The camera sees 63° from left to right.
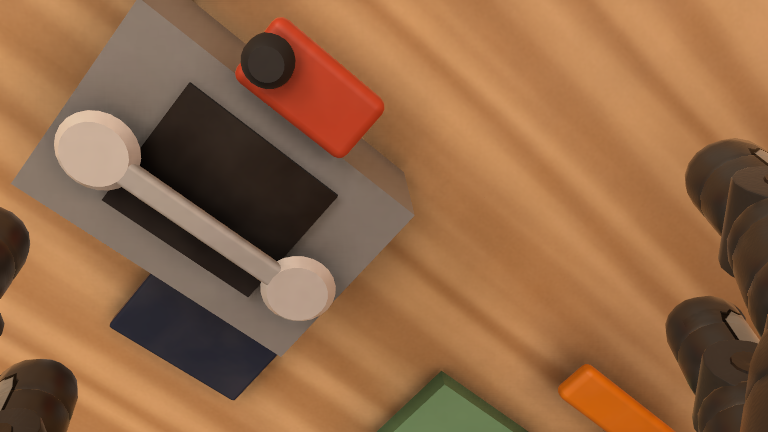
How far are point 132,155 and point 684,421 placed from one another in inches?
13.68

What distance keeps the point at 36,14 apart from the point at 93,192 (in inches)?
3.46

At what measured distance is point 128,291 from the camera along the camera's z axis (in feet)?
1.069

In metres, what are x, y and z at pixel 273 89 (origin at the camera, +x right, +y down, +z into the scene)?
(-0.039, -0.044, 0.220)

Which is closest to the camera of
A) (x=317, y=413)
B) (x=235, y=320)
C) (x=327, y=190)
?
(x=327, y=190)

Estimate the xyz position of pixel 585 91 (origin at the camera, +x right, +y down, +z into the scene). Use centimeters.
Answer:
(9.5, -5.9, 29.6)

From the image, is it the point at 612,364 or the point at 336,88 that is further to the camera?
the point at 612,364

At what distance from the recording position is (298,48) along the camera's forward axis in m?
0.215

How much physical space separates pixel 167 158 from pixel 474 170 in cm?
14.5

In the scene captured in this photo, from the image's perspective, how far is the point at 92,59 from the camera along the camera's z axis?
278mm

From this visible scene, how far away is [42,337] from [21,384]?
0.233 meters

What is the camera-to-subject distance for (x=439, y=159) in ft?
1.004

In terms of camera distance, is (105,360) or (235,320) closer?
(235,320)

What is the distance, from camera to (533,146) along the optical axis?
0.306m

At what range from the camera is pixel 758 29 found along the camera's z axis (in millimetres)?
289

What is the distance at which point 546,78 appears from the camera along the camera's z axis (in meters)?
0.293

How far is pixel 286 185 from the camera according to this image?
248 mm

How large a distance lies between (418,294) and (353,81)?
14.8 centimetres

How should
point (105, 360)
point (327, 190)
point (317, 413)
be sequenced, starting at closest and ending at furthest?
1. point (327, 190)
2. point (105, 360)
3. point (317, 413)

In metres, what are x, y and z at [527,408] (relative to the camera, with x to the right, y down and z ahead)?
(0.085, 0.114, 0.372)

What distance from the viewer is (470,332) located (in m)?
0.348

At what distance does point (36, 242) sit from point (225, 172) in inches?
5.25

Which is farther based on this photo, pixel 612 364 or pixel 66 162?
pixel 612 364
